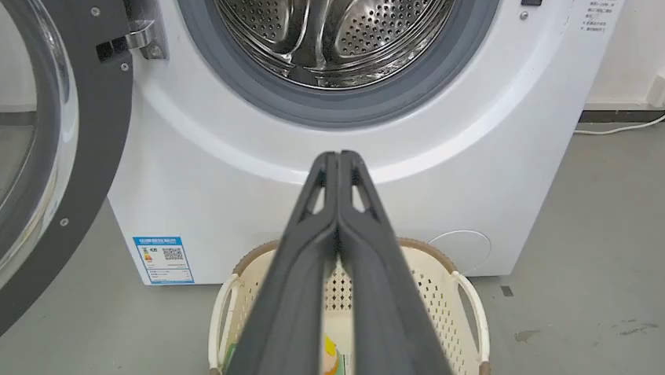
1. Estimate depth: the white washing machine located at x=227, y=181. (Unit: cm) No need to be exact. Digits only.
50
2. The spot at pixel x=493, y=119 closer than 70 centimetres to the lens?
Yes
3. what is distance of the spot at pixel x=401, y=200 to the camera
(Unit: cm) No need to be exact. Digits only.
53
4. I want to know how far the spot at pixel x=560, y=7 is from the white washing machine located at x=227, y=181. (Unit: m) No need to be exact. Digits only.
0.44
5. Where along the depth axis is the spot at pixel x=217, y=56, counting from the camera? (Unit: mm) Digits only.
412
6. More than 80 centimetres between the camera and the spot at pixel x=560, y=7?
No
